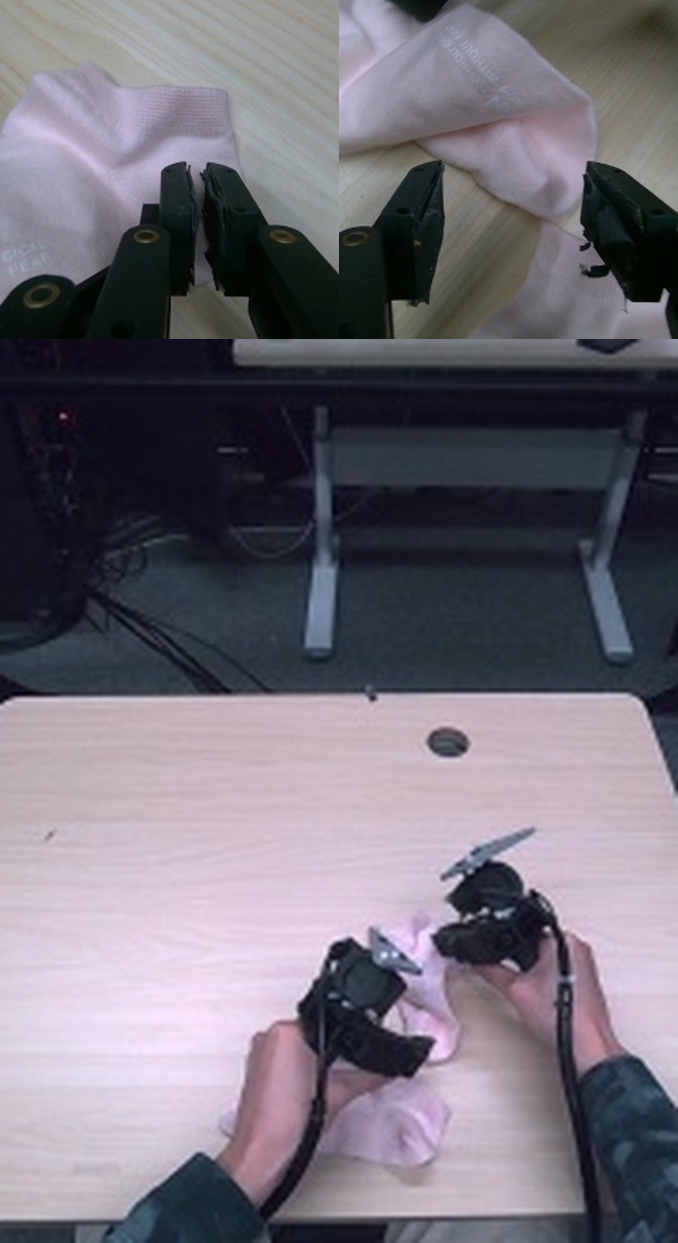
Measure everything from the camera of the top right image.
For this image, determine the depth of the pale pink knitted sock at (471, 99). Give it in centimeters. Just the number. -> 10.2
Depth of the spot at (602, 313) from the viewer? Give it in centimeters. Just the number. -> 11.7
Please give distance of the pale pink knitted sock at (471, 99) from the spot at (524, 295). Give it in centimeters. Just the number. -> 7.3
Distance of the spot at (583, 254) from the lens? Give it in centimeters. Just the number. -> 12.1
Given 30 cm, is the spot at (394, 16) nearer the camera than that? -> yes
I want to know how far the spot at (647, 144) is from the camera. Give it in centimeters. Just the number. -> 14.9
